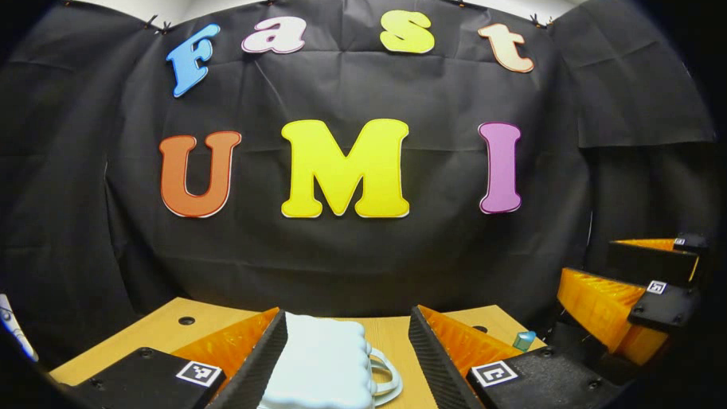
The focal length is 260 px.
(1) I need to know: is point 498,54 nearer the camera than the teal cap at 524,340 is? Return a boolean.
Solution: False
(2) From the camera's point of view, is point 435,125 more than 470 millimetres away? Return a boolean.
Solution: True
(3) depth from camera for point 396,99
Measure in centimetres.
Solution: It's 64.0 centimetres away.
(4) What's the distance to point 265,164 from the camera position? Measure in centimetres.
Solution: I'd say 63.6 centimetres.
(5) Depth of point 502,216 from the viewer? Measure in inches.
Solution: It's about 25.6 inches away.
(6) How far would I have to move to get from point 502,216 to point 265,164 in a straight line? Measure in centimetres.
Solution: Straight line: 68.4 centimetres.
